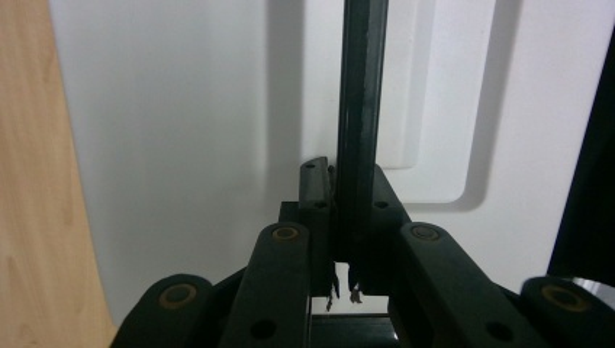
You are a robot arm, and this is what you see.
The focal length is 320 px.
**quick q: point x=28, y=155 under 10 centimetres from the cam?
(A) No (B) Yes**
(A) No

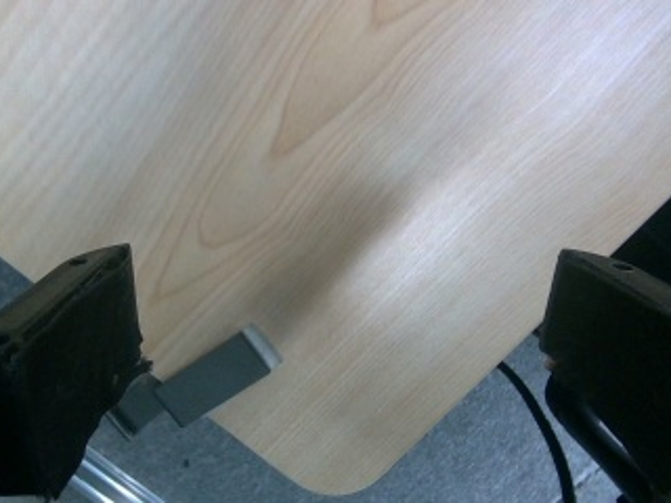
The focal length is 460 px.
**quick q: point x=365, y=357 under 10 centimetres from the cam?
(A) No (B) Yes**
(A) No

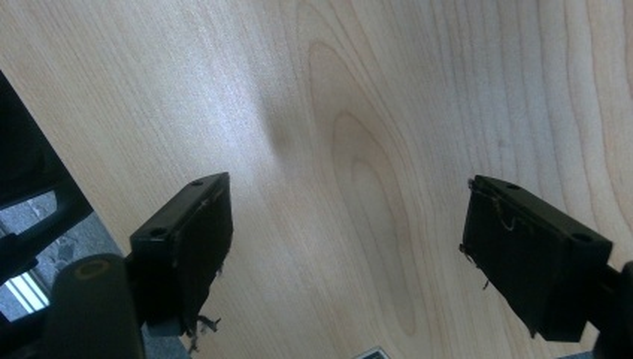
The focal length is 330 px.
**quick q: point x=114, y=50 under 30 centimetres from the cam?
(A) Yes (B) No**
(A) Yes

